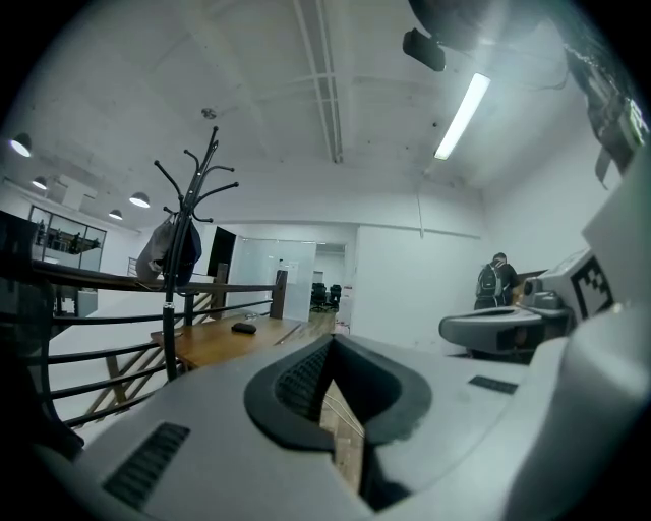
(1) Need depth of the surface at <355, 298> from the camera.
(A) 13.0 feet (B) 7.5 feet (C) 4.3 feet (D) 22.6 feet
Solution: B
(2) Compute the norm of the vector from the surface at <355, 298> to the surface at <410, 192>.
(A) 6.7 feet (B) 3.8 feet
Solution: A
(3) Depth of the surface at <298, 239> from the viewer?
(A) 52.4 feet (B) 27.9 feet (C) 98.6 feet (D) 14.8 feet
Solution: D
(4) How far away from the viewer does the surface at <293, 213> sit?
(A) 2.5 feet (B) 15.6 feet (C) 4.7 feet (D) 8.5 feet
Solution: D
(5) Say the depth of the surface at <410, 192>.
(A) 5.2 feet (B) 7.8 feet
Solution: B
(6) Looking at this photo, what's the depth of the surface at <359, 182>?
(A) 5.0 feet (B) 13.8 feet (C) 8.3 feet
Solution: C
